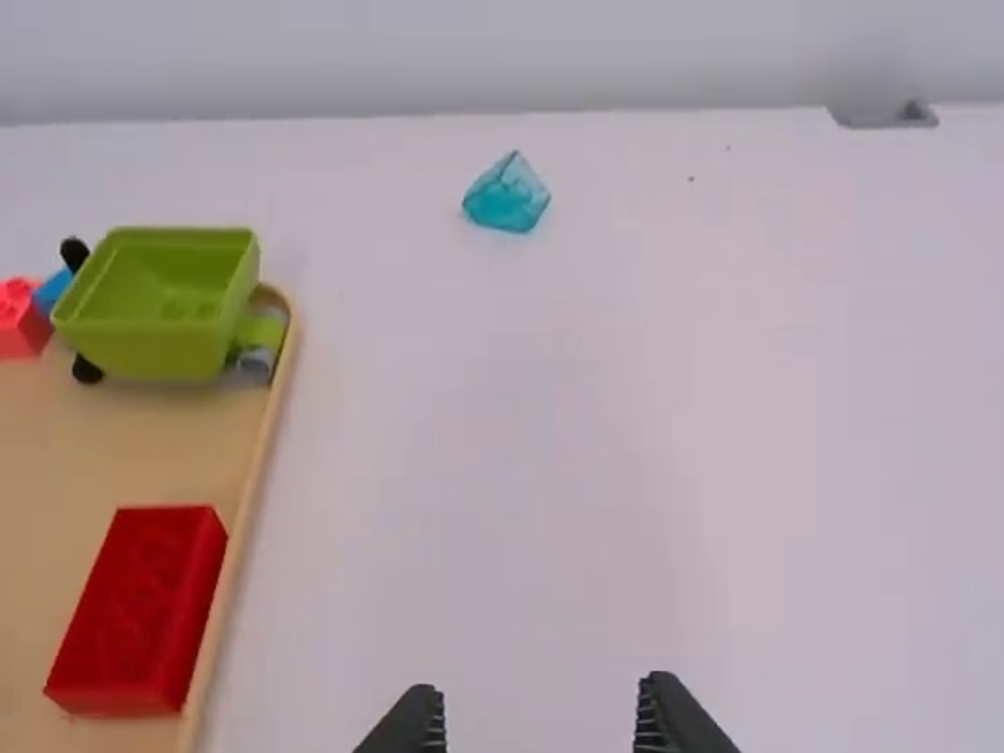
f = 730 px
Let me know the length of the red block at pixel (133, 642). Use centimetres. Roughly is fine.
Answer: 7 cm
